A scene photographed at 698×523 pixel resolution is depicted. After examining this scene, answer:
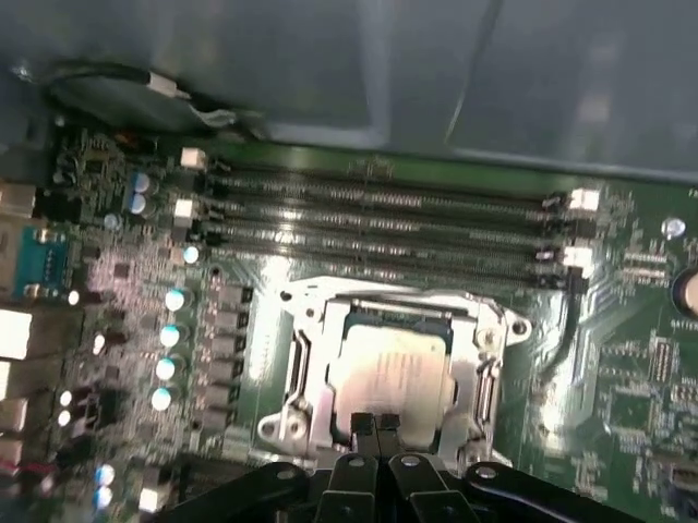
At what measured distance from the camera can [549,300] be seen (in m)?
0.17

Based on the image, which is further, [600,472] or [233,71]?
[600,472]

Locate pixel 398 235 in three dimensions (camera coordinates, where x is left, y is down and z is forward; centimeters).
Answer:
(-2.1, -1.2, 17.4)

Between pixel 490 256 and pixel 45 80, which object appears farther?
pixel 490 256

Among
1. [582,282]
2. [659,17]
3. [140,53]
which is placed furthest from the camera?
[582,282]

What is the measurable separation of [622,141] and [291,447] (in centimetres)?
16.3

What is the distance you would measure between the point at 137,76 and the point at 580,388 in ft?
0.63

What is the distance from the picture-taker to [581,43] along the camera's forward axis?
0.288ft

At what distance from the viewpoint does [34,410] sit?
17.9 centimetres

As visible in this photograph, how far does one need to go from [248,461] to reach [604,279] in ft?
0.53

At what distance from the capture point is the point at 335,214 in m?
0.18

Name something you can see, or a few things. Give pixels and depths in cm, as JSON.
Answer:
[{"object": "cpu", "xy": [388, 366], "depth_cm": 16.7}, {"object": "motherboard", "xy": [611, 371], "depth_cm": 16.5}, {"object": "metal cover", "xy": [300, 371], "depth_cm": 17.4}]

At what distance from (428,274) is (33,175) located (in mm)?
169

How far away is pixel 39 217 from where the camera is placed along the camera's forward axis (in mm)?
170

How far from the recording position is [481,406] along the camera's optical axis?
16.5cm

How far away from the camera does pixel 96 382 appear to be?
18.8 centimetres

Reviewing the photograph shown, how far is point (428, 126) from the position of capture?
0.480 ft

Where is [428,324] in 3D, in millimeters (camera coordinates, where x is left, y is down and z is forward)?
(-32, 23, 169)
